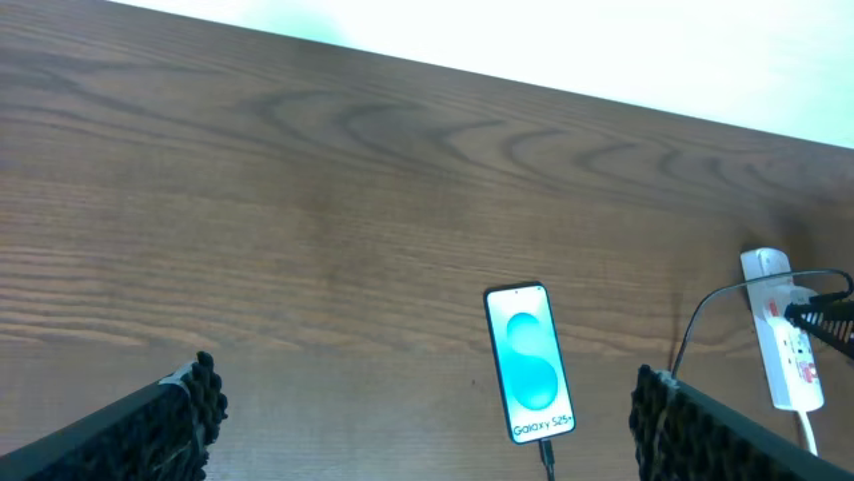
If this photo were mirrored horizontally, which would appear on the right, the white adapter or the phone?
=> The phone
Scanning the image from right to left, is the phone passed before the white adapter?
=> No
